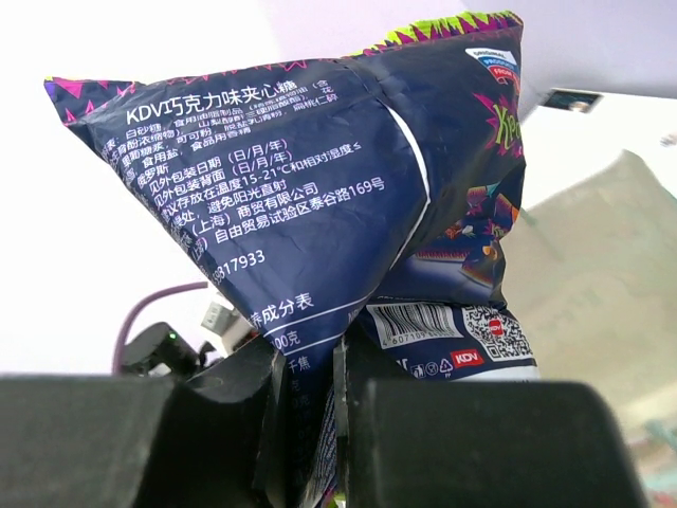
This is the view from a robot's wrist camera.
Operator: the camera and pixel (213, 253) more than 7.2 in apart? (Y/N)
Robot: N
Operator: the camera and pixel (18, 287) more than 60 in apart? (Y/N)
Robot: N
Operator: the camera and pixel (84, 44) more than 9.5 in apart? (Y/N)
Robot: Y
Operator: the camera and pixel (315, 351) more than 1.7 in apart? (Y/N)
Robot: Y
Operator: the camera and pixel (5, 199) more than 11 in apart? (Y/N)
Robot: Y
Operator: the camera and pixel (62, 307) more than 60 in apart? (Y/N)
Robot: N
